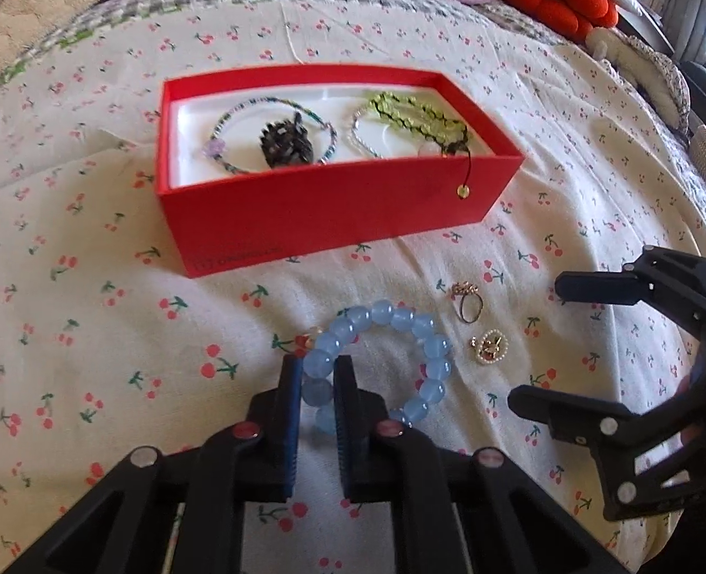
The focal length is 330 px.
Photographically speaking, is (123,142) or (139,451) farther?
(123,142)

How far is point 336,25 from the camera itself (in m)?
0.268

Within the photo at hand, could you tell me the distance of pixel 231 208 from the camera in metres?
0.115

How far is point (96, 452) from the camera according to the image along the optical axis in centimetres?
9.4

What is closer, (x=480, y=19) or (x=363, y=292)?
(x=363, y=292)

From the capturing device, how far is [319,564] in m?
0.097

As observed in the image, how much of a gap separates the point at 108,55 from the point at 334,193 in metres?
0.285

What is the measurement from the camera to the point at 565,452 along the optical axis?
139 mm

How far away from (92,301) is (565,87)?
589 millimetres

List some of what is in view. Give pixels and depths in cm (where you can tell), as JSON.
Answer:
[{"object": "blue bead bracelet", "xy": [439, 369]}, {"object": "green bead bracelet", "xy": [411, 115]}, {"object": "round pearl charm", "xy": [488, 348], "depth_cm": 16.1}, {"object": "red box", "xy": [329, 212], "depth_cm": 13.9}, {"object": "gold ring", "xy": [468, 306]}]

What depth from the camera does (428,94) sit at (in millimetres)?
192

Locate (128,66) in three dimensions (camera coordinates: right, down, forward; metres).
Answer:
(-0.196, -0.202, 0.198)

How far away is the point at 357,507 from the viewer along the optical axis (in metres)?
0.115

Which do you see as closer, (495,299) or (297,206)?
(297,206)

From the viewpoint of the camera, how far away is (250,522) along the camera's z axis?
10.0 centimetres

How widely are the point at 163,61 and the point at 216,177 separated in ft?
0.680

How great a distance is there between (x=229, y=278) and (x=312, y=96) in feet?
0.372

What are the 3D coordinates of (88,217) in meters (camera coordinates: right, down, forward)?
(-0.142, -0.038, 0.135)
